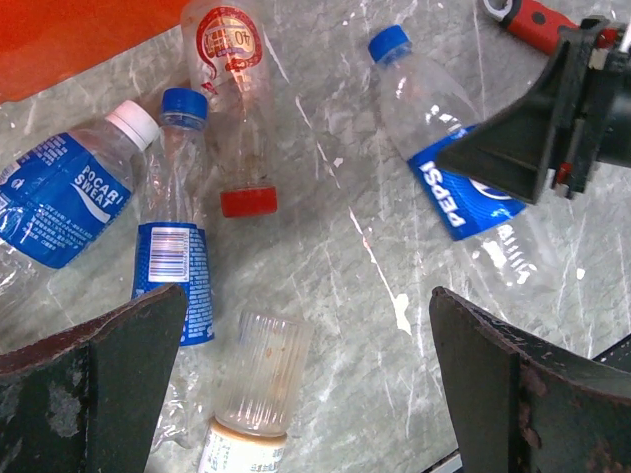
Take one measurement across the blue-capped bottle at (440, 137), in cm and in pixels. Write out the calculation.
Actual size ≈ 26.0 cm
Edge pixels: (380, 32), (532, 294)
Size in pixels = √((532 - 380)² + (294 - 32)²) = 303 px
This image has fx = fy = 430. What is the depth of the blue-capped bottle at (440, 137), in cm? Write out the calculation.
Depth = focal length · actual size / size in pixels = 430 · 26.0 / 303 = 36.9 cm
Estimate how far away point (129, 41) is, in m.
0.320
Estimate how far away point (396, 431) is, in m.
0.343
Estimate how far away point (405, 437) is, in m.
0.344
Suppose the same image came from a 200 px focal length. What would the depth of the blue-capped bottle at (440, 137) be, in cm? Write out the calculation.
Depth = focal length · actual size / size in pixels = 200 · 26.0 / 303 = 17.2 cm
